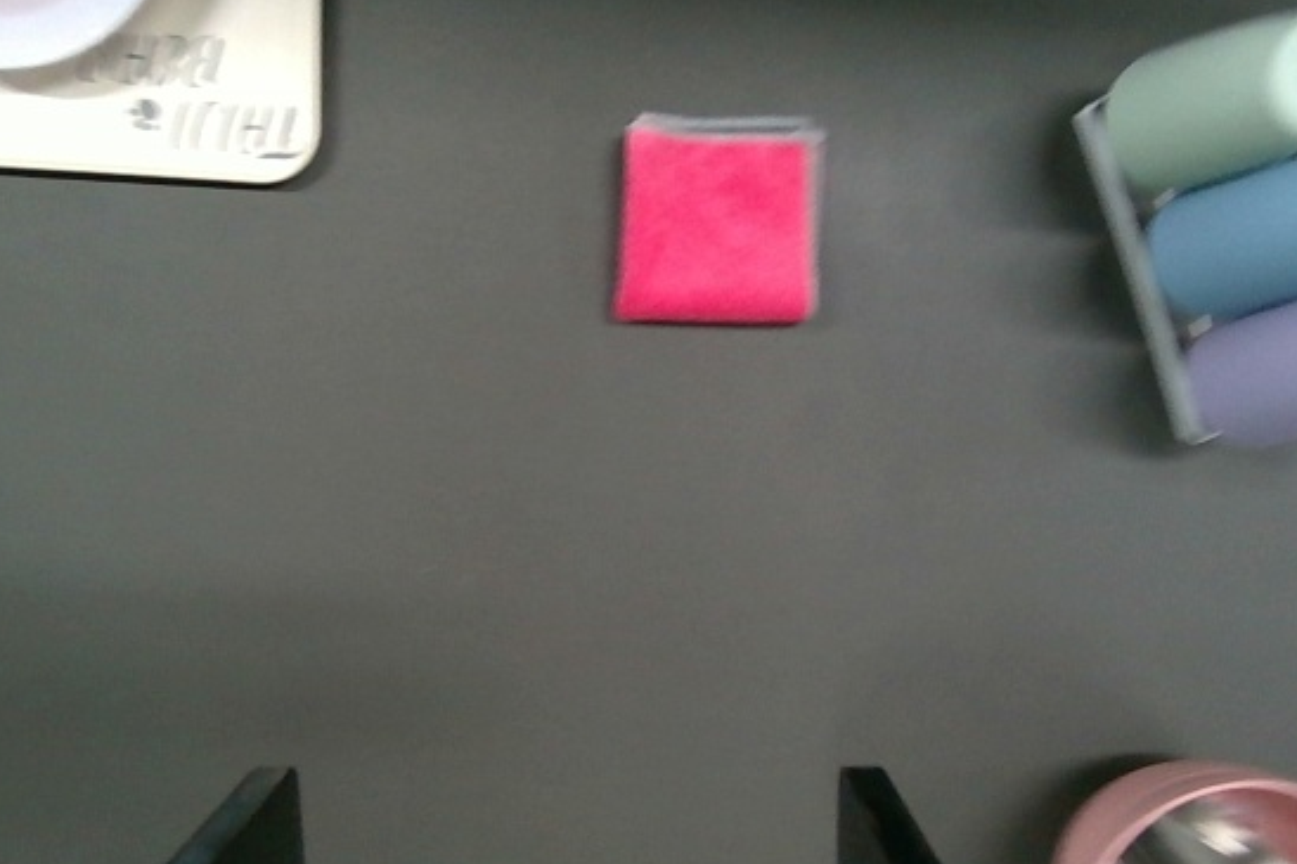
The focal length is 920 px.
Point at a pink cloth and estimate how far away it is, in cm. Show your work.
Location: (718, 190)
Opposite edges: (715, 323), (721, 122)
Span in the image = sqrt((721 - 715)**2 + (323 - 122)**2) = 201 px
Physical span ~ 12.1 cm
Distance = focal length * physical span / span in the image = 920 * 12.1 / 201 = 55.4 cm
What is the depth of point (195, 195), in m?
0.564
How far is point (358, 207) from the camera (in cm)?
56.6
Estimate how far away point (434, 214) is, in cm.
56.8
